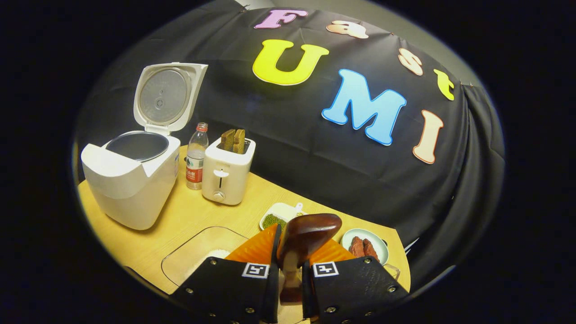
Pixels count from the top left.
The depth gap between the point at <336, 237> and the farther point at <387, 222> is 0.22 m.
Relative to the camera, the point at <323, 158> sits at a depth of 0.60 m.
The point at <398, 141> sits 0.51 m from the camera.
